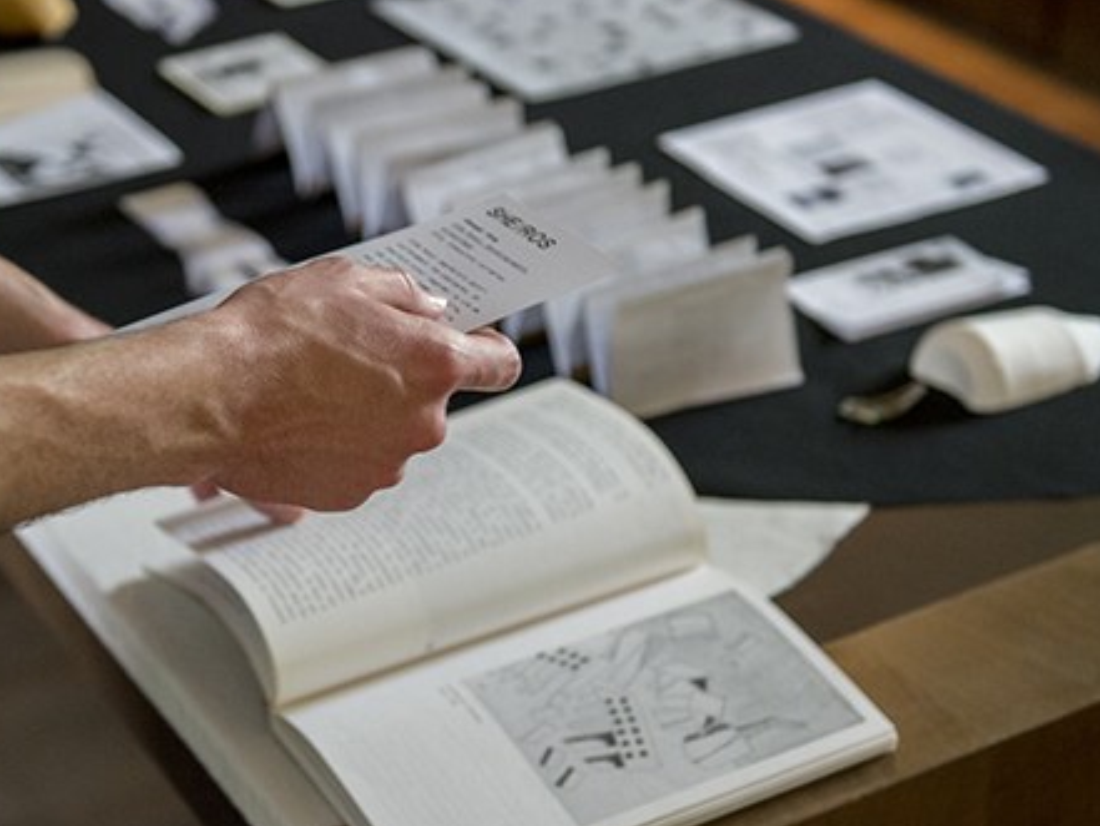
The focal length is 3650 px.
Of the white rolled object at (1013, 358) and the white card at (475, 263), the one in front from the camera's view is the white card.
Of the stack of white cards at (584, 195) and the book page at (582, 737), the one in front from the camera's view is the book page.
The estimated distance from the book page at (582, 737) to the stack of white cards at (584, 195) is 42 cm.
